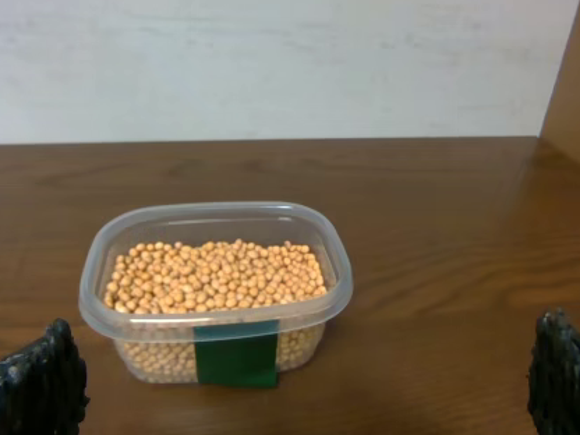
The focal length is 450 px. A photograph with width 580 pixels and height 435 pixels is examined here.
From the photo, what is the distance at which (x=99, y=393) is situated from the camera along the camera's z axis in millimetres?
278

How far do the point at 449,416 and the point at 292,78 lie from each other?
44.0cm

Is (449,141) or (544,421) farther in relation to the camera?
(449,141)

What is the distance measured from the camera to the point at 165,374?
27.0 centimetres

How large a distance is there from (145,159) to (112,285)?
1.028ft

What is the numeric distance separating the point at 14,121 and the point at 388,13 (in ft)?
1.57

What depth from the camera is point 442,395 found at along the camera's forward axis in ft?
0.93

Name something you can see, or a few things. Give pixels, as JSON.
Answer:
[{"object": "clear plastic tub", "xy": [317, 311]}]

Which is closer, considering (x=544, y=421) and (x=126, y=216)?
(x=544, y=421)

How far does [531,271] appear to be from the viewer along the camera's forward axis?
394 mm

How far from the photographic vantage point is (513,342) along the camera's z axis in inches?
12.71

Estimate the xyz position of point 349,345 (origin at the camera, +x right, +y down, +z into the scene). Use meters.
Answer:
(0.042, 0.089, 0.316)

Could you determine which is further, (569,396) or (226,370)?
(226,370)

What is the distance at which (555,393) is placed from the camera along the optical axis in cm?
8.9

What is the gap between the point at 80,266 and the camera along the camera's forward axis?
37.8 centimetres

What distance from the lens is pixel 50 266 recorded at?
1.237 feet

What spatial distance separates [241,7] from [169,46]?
9.7cm

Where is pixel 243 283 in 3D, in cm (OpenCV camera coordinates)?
(-2.8, 4.0, 27.4)
